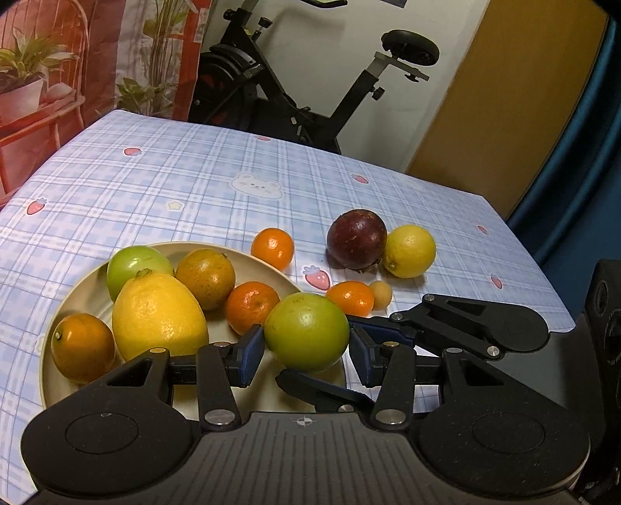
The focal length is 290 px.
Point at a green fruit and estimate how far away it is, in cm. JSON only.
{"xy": [307, 336], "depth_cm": 13.5}
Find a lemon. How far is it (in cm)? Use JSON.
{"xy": [159, 315], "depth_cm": 12.6}
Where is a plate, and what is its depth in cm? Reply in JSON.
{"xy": [74, 295], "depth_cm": 15.0}
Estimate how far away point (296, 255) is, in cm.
28.0
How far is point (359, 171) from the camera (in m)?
0.475
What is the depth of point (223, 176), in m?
0.341
